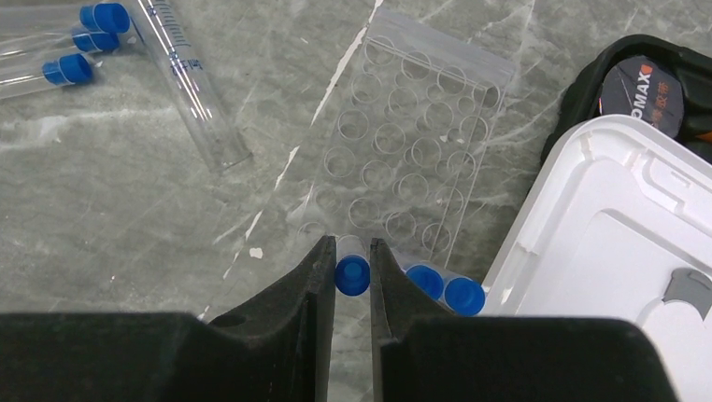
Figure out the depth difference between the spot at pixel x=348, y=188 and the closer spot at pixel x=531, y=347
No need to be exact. around 0.19 m
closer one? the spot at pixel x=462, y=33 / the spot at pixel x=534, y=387 the spot at pixel x=534, y=387
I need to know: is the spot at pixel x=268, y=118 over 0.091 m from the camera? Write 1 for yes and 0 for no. 1
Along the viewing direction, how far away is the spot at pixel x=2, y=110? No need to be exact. around 0.20 m
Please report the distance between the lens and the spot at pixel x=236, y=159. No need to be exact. around 0.22 m
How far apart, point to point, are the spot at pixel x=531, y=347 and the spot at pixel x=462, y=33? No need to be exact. around 0.23 m
